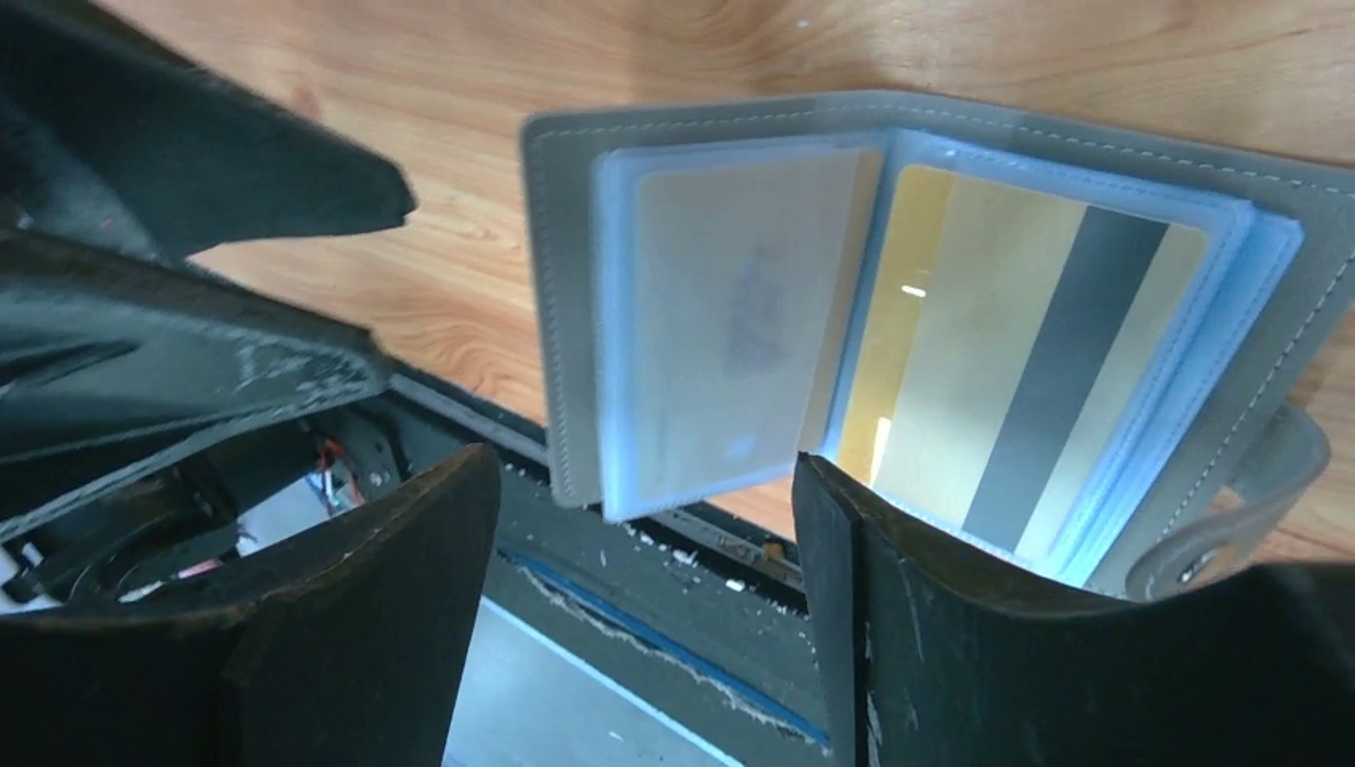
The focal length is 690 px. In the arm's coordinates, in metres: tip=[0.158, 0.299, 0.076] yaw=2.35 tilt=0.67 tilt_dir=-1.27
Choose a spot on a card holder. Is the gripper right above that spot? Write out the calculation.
Card holder: pixel (1229, 230)
Where the gripper would land: (685, 426)
Gap right in the image ≈ 0.084 m
Gap up in the image ≈ 0.055 m
Image right, in the arm's axes = (cos(yaw), sin(yaw)) = (cos(2.35), sin(2.35)) = (-0.703, 0.711)
Image up, in the arm's axes = (-sin(yaw), cos(yaw)) = (-0.711, -0.703)
Move = gap right · image right + gap up · image up = 0.084 · (-0.703, 0.711) + 0.055 · (-0.711, -0.703) = (-0.098, 0.021) m
Target = tip + move = (0.158, 0.299) + (-0.098, 0.021) = (0.060, 0.320) m
Length of the move = √((-0.098)² + 0.021²) = 0.100 m
Lined up (within 0.02 m)? 0.100 ≥ 0.02, so no
